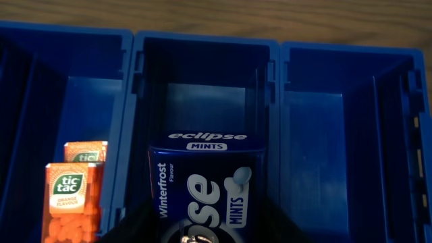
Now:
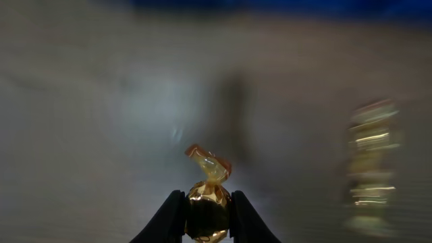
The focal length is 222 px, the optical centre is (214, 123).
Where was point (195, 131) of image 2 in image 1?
out of view
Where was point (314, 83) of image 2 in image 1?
out of view
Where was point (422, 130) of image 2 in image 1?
out of view
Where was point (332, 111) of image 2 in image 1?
out of view
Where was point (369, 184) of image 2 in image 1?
out of view
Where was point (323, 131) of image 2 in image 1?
out of view
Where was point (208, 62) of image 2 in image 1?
out of view
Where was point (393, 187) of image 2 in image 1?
out of view
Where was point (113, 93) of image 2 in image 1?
out of view
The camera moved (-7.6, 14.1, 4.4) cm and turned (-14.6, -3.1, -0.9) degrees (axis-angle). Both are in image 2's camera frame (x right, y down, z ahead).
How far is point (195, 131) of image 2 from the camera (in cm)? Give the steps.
Match in image 1: out of view, so can't triangulate
Depth ≈ 18.9 cm
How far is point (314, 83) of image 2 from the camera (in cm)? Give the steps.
Match in image 1: out of view, so can't triangulate
Depth ≈ 18.4 cm
